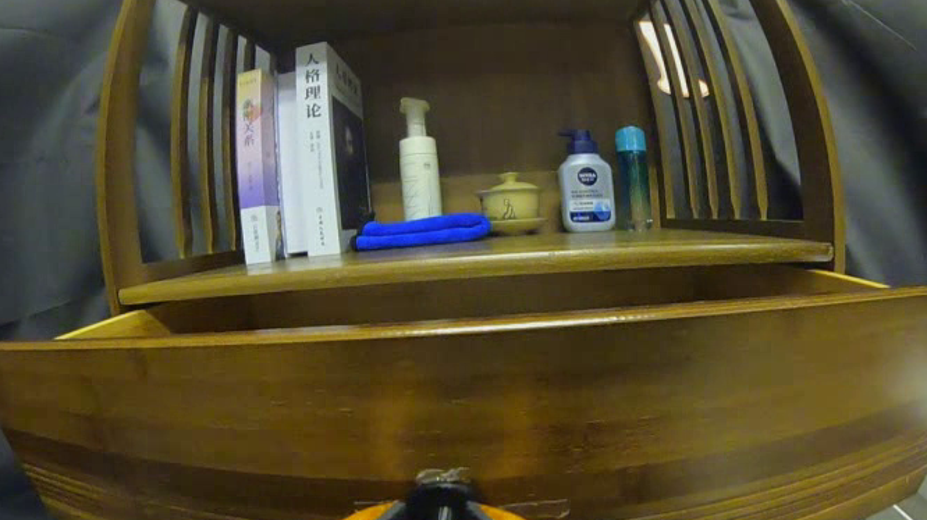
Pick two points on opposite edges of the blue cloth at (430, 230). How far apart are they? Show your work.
True size: about 13.3 cm
Edge pixels: (356, 237), (489, 225)
Apparent size = sqrt((489 - 356)^2 + (237 - 225)^2) = 134 px
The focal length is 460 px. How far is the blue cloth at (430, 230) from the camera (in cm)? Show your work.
Distance = focal length * true size / apparent size = 460 * 13.3 / 134 = 45.7 cm
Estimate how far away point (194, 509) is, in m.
0.16
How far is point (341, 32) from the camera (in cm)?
50.6
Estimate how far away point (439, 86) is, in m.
0.55
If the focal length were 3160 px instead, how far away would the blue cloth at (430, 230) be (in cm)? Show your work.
Distance = focal length * true size / apparent size = 3160 * 13.3 / 134 = 313.6 cm
